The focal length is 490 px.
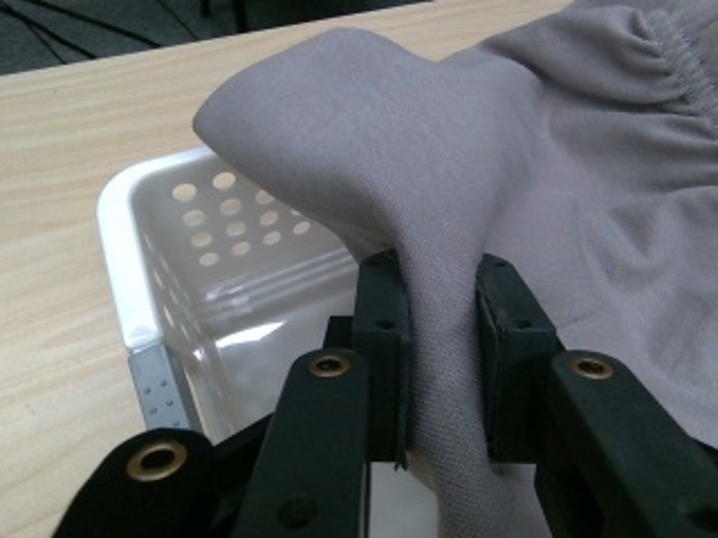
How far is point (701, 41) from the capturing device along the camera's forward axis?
16.1cm

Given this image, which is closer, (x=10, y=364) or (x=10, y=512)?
(x=10, y=512)

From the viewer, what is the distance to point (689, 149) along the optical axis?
0.16m

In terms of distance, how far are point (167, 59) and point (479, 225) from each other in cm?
28.6

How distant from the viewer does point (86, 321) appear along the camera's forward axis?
23.3 cm

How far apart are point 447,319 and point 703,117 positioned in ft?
0.47

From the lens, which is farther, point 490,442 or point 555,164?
point 555,164

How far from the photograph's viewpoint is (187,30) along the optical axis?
1.27 metres

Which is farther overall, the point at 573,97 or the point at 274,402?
the point at 274,402

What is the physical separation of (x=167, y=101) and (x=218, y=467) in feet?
0.94

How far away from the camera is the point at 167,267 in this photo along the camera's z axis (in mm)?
200

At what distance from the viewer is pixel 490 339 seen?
0.08 meters

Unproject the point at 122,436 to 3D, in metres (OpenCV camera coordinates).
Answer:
(-0.098, 0.070, 0.210)

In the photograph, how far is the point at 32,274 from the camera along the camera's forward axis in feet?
0.80

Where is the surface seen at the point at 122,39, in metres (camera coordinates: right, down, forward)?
(-0.587, -0.574, 1.250)

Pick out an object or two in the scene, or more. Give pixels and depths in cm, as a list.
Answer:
- cloth (593, 202): 16.9 cm

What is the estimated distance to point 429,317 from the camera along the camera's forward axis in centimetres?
9.1

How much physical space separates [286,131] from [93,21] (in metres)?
1.45
